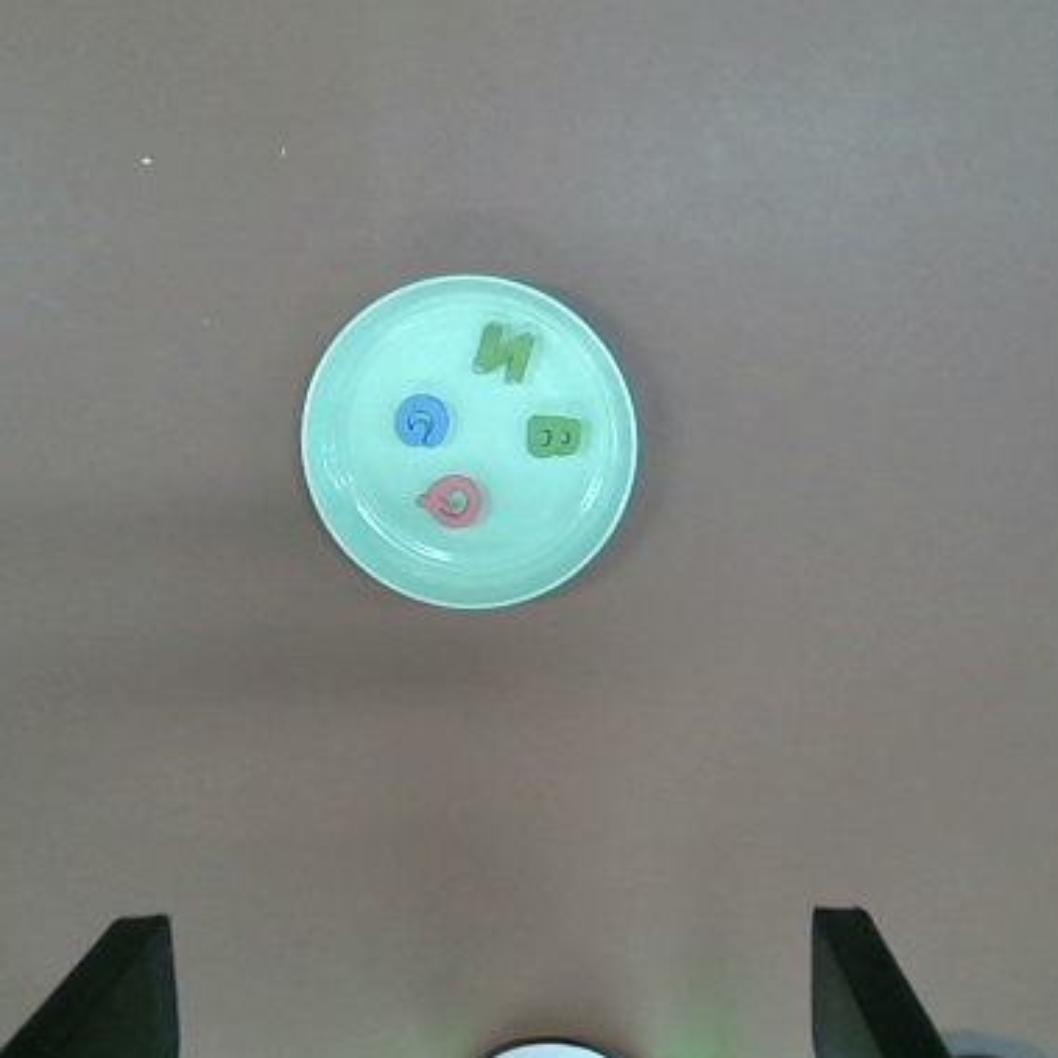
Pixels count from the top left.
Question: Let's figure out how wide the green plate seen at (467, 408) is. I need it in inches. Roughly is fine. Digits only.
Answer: 8

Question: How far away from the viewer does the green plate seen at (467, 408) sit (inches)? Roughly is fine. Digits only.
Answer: 26

